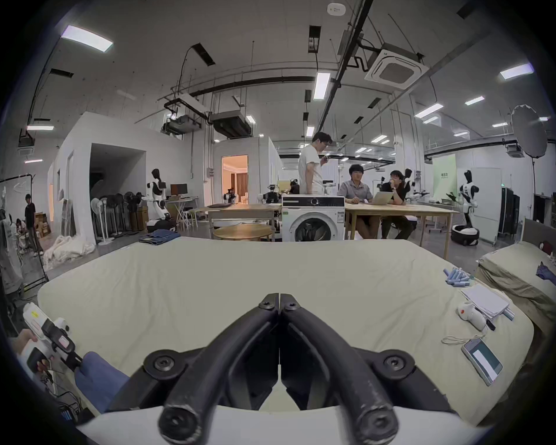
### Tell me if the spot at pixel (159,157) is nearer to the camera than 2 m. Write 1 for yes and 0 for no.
0

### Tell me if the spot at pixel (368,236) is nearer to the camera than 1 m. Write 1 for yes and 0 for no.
0

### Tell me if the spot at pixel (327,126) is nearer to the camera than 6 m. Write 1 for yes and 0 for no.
0

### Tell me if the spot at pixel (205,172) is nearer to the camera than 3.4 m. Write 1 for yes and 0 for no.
0

